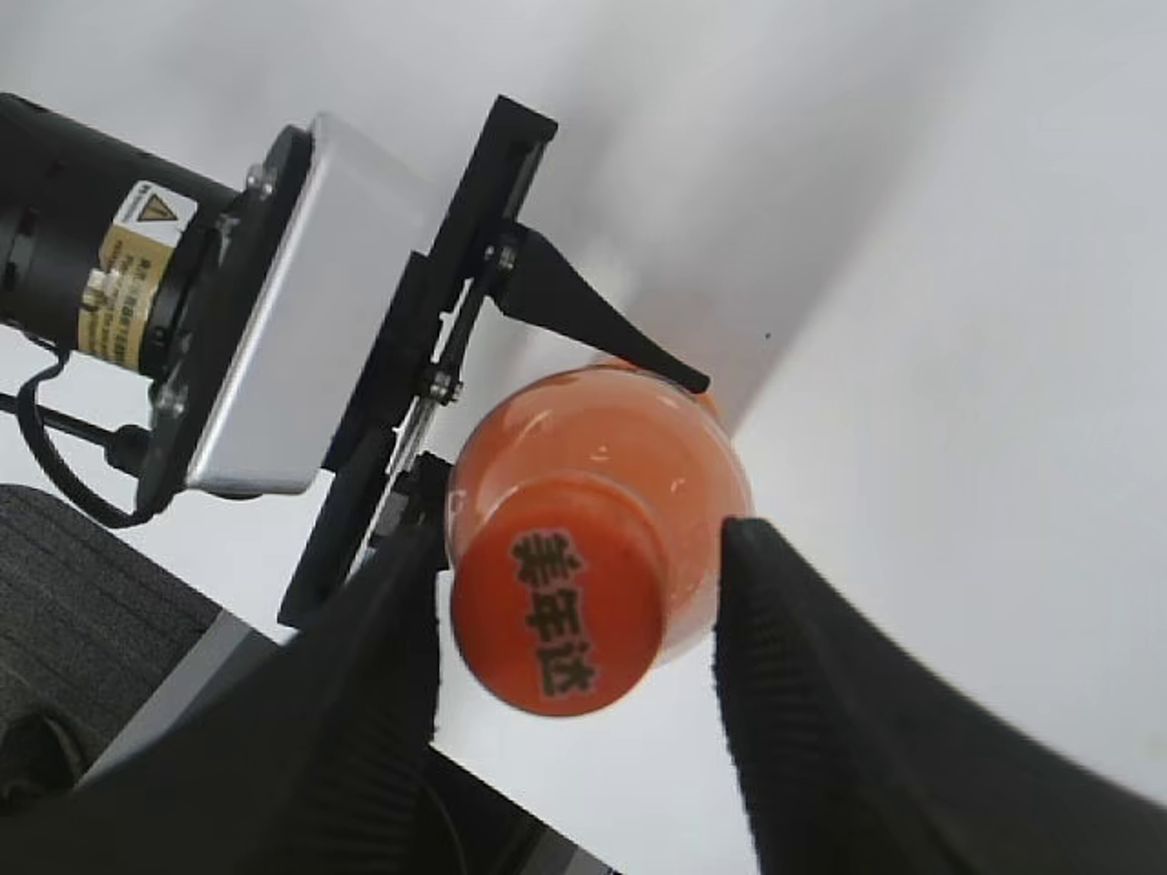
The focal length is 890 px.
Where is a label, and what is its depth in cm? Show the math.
Position in the image: (143, 236)
Endpoints: (100, 357), (163, 187)
Span in pixels = √((163 − 100)² + (357 − 187)²) = 181 px
True span ≈ 4.7 cm
Depth = focal length × true span / span in pixels = 890 × 4.7 / 181 = 23.1 cm
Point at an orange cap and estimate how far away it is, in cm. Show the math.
Position in the image: (557, 602)
Endpoints: (554, 715), (562, 475)
Span in pixels = √((562 − 554)² + (715 − 475)²) = 240 px
True span ≈ 3.3 cm
Depth = focal length × true span / span in pixels = 890 × 3.3 / 240 = 12.2 cm
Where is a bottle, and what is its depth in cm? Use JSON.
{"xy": [597, 483], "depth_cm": 13.0}
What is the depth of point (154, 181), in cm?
23.1
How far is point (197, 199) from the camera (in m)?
0.232
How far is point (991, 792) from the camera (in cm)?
6.4
